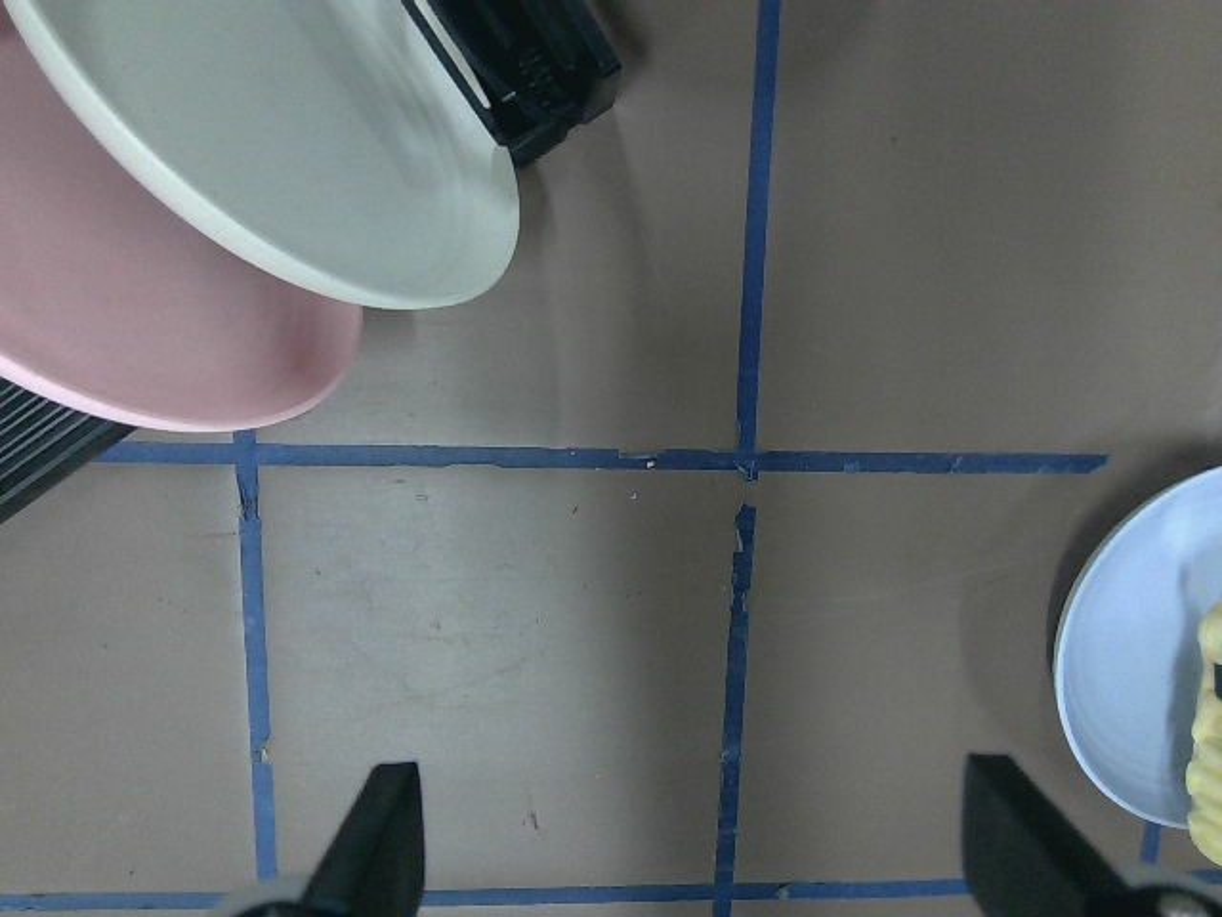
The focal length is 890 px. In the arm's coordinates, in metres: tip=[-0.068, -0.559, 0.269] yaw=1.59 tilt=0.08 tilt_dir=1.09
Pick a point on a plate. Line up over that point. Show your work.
Plate: pixel (1127, 663)
Where the gripper would land: (604, 493)
Gap right in the picture ≈ 0.277 m
Gap up in the picture ≈ -0.102 m
Picture right, in the arm's axes = (cos(yaw), sin(yaw)) = (cos(1.59), sin(1.59)) = (-0.019, 1.000)
Picture up, in the arm's axes = (-sin(yaw), cos(yaw)) = (-1.000, -0.019)
Move = gap right × picture right + gap up × picture up = 0.277 × (-0.019, 1.000) + (-0.102) × (-1.000, -0.019) = (0.097, 0.279) m
Target = tip + move = (-0.068, -0.559) + (0.097, 0.279) = (0.029, -0.280) m
Distance to move = √(0.097² + 0.279²) = 0.295 m
Lined up to begin with (within 0.02 m)? 0.295 ≥ 0.02, so no
